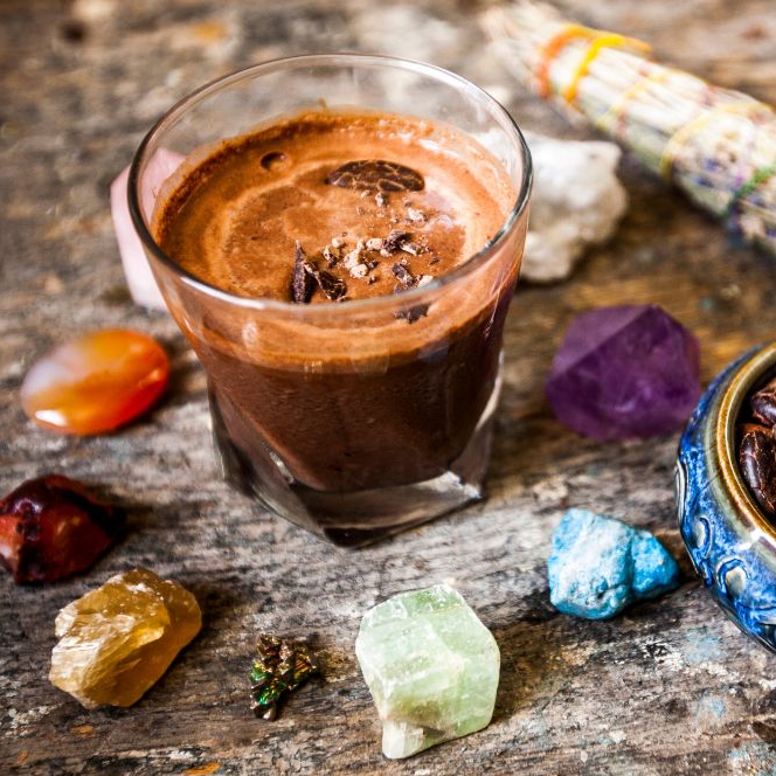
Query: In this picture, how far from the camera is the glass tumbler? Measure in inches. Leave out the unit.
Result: 13.6
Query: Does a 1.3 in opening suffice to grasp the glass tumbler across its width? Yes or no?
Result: no
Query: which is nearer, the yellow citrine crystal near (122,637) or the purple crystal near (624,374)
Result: yellow citrine crystal
